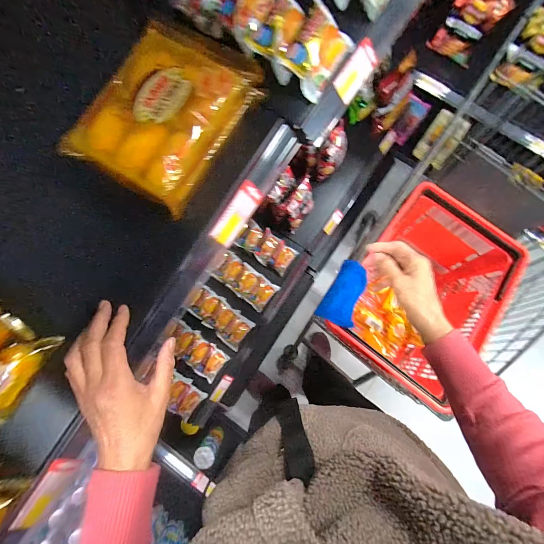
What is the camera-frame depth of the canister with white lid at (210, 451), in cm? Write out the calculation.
Edges: (217, 426), (200, 469)
Actual size across the line of sight ≈ 17.0 cm
Size in pixels = √((217 − 200)² + (469 − 426)²) = 46 px
Focal length ≈ 280 px
Distance from the camera = focal length × actual size ÷ size in pixels = 280 × 17.0 ÷ 46 = 103.5 cm
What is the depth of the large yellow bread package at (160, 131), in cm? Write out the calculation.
Edges: (216, 42), (119, 182)
Actual size across the line of sight ≈ 20.8 cm
Size in pixels = √((216 − 119)² + (182 − 42)²) = 170 px
Distance from the camera = focal length × actual size ÷ size in pixels = 280 × 20.8 ÷ 170 = 34.3 cm
